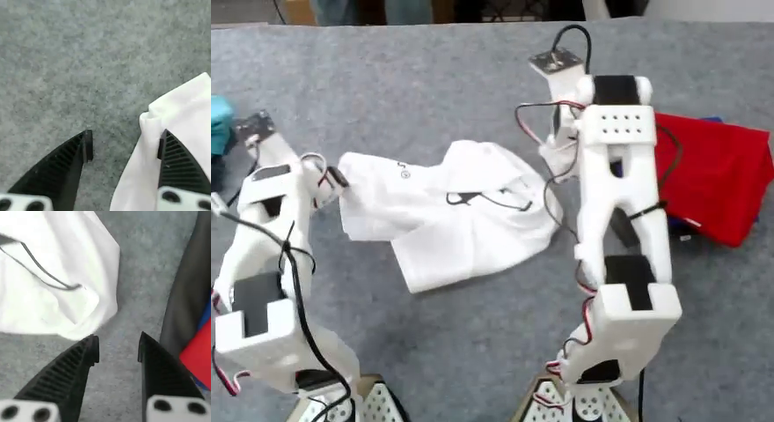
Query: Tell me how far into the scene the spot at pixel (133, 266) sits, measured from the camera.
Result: I'd estimate 19.4 centimeters.
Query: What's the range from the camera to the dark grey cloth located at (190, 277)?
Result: 18.6 centimeters, roughly.
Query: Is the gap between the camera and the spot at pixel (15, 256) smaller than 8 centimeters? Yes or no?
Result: no
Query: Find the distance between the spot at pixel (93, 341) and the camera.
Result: 12.2 centimeters or so.
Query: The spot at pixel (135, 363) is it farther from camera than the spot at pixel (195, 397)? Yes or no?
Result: yes
